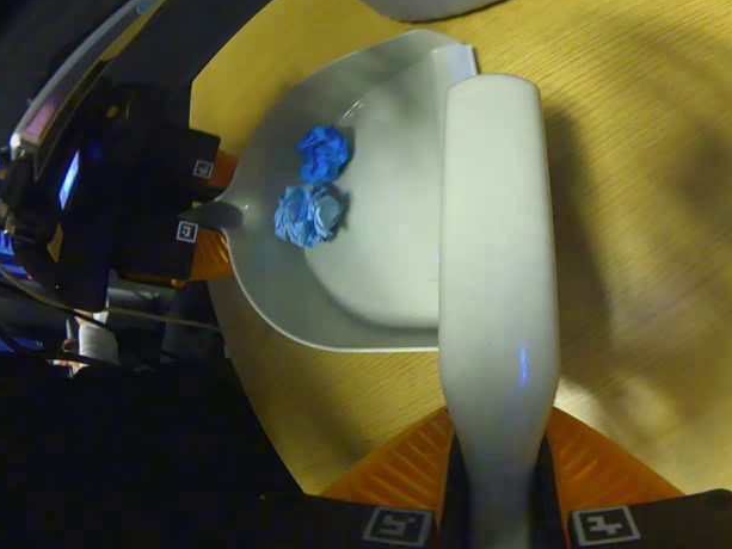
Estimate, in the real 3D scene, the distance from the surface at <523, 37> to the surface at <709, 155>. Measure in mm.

129mm

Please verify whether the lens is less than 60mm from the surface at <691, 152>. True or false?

False

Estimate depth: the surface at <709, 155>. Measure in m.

0.111m

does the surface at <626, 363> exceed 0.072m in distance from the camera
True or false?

True

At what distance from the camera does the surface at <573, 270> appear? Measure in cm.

15.8cm

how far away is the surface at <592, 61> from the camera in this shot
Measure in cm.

14.2cm

